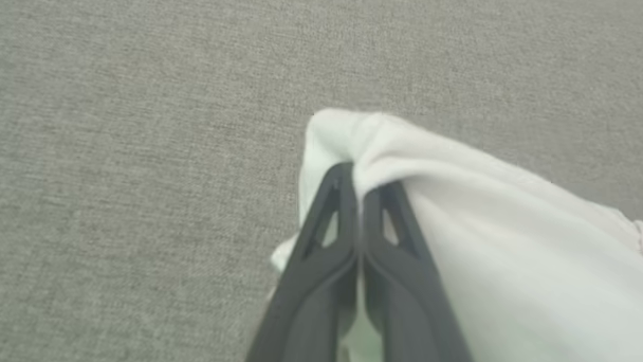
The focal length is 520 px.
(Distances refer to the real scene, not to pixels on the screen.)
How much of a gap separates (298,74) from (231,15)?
0.049 meters

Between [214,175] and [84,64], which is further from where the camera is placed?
[84,64]

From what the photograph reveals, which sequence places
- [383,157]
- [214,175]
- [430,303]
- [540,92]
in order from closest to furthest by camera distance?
[430,303] < [383,157] < [214,175] < [540,92]

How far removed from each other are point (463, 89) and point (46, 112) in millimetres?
165

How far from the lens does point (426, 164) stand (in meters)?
0.102

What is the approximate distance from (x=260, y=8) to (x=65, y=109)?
0.328ft

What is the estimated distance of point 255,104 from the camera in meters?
0.201

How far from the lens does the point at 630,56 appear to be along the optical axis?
277 mm

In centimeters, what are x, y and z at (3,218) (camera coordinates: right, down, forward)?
(-9.1, 1.1, 15.8)

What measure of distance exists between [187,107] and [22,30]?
0.077 metres

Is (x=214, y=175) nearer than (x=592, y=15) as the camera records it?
Yes

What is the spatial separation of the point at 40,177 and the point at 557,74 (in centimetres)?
22.8

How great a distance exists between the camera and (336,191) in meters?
0.097

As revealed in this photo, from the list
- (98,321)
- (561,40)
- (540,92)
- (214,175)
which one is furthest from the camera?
(561,40)

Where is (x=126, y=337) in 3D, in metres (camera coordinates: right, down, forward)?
(-0.051, 0.041, 0.144)

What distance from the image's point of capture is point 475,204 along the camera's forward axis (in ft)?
0.346

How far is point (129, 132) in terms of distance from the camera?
0.603 ft

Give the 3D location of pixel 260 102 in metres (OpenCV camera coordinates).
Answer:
(-0.023, -0.031, 0.202)

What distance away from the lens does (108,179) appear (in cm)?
17.1

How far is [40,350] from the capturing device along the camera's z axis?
0.139 meters

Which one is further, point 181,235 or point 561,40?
point 561,40

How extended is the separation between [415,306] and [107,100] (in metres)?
0.157

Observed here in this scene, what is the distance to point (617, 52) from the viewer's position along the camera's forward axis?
0.277 m
